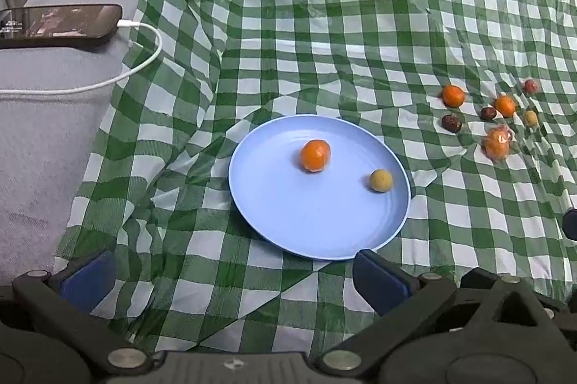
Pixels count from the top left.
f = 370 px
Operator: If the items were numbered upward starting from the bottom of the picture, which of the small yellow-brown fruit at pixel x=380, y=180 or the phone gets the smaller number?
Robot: the small yellow-brown fruit
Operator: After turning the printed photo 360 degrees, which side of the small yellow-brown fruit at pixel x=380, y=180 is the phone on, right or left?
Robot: left
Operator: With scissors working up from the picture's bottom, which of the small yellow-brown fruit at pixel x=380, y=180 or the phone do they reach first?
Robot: the small yellow-brown fruit
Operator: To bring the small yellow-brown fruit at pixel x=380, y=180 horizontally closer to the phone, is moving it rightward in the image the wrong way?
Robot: yes
